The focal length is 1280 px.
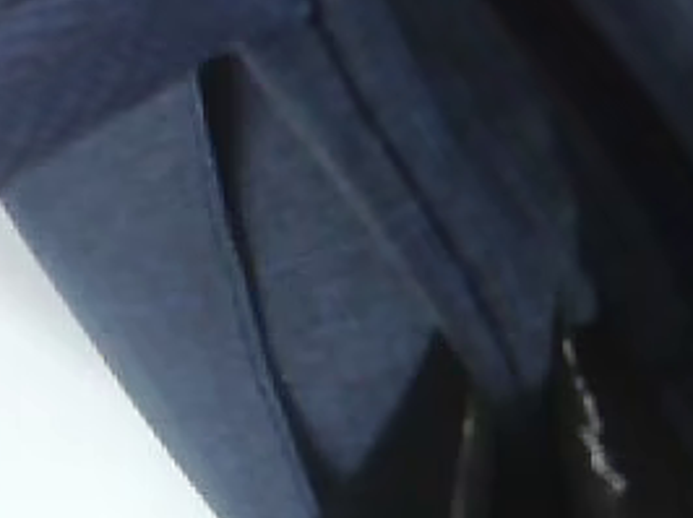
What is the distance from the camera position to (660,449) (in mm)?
93

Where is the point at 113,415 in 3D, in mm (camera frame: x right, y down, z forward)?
(-51, 34, 304)

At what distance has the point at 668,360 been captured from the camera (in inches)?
4.44

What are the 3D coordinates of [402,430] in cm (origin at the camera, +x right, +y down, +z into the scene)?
(0.4, 1.3, 9.8)

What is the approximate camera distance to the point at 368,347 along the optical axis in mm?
136

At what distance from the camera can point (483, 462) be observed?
0.10 meters

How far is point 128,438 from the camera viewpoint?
30.4 centimetres

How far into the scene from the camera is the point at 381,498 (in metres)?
0.09

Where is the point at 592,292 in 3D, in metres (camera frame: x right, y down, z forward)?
(0.022, 0.003, 0.114)

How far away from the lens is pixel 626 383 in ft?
0.34

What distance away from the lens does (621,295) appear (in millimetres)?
113

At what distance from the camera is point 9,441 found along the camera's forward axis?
0.30 m
